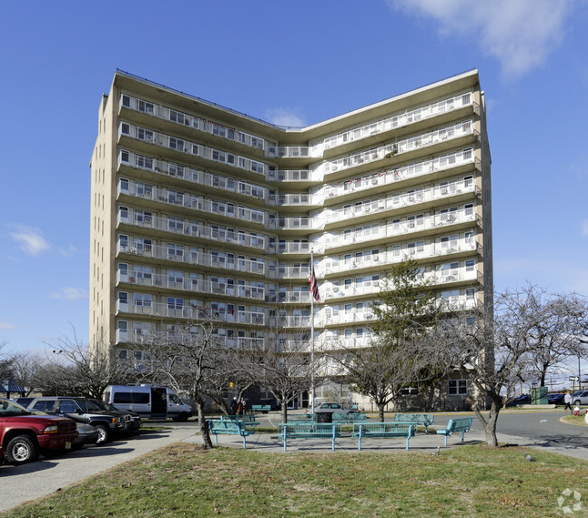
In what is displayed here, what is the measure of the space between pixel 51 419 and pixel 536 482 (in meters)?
12.8

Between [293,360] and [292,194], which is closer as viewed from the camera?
[293,360]

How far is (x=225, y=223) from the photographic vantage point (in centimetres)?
5879

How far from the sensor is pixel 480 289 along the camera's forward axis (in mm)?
49777

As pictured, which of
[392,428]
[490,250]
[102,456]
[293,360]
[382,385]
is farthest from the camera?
[490,250]

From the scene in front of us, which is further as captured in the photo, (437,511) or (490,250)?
(490,250)

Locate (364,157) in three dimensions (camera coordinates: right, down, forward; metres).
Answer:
(6.82, -9.77, 58.39)

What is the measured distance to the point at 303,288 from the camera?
62.0 meters

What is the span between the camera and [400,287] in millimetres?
50340

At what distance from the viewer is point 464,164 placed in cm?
5198

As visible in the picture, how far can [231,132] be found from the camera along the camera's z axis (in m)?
59.6

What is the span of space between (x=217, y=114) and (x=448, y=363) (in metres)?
45.5

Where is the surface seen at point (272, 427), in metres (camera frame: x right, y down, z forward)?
(-1.05, 8.29, 29.71)

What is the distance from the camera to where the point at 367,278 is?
189 feet

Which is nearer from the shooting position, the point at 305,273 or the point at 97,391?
the point at 97,391

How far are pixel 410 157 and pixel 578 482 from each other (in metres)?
46.2

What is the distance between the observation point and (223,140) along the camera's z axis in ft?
192

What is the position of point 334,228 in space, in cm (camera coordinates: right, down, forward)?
(403, -308, 6004)

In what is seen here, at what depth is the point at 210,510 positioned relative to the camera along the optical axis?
10.2m

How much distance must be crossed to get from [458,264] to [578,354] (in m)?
33.3

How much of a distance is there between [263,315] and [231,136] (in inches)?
703

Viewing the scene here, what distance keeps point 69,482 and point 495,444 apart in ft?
40.2

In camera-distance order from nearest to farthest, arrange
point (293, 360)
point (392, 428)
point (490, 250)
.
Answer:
point (392, 428) → point (293, 360) → point (490, 250)
